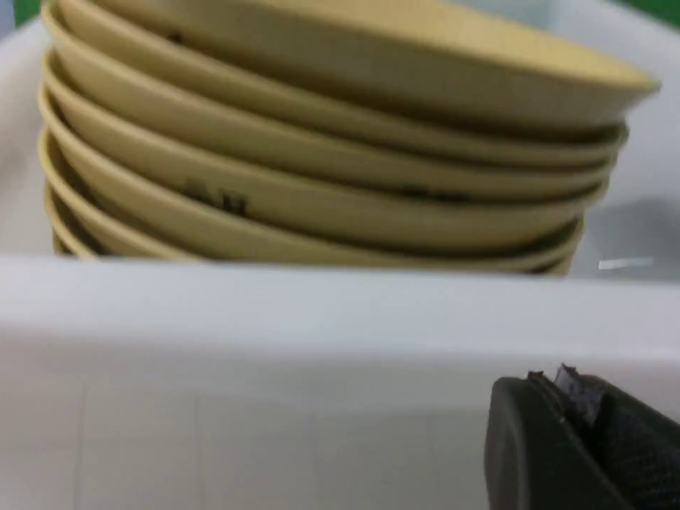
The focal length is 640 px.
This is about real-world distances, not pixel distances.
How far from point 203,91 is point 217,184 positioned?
25 millimetres

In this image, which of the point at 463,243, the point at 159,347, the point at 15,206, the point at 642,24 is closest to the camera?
the point at 159,347

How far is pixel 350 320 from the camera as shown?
143mm

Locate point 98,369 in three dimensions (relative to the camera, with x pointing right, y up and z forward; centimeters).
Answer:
(-5.2, -2.5, 13.5)

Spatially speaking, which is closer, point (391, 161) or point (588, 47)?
point (391, 161)

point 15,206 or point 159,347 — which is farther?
point 15,206

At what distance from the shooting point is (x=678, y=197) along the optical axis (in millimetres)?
369

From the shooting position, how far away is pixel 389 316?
145mm

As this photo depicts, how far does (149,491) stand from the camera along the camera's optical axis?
7.93 inches

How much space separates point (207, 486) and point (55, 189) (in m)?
0.106

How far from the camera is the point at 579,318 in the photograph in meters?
0.151

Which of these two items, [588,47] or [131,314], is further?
[588,47]

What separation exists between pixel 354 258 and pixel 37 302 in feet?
0.259

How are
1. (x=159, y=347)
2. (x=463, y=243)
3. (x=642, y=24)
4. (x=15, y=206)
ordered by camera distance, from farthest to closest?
(x=642, y=24), (x=15, y=206), (x=463, y=243), (x=159, y=347)

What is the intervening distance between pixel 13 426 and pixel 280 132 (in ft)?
0.372

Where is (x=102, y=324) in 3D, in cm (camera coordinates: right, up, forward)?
(-5.1, -1.5, 13.5)

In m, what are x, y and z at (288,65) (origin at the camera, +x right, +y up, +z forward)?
(-0.013, 0.048, 0.162)

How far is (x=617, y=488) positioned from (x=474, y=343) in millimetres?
53

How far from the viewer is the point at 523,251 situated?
0.642ft

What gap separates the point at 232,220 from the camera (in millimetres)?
172

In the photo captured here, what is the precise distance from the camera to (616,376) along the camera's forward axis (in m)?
0.142

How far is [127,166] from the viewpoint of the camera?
0.590 feet

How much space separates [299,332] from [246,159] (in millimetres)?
57
